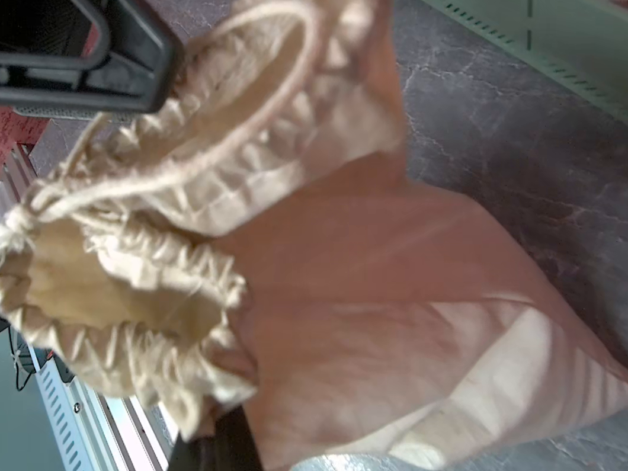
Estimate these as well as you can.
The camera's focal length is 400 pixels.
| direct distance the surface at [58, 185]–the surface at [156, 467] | 37.0 centimeters |
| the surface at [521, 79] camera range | 30.9 centimeters |
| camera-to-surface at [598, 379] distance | 24.0 centimeters |
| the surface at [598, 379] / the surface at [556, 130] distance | 14.0 centimeters |
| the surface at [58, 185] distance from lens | 7.5 centimeters |
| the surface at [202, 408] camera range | 7.7 centimeters |
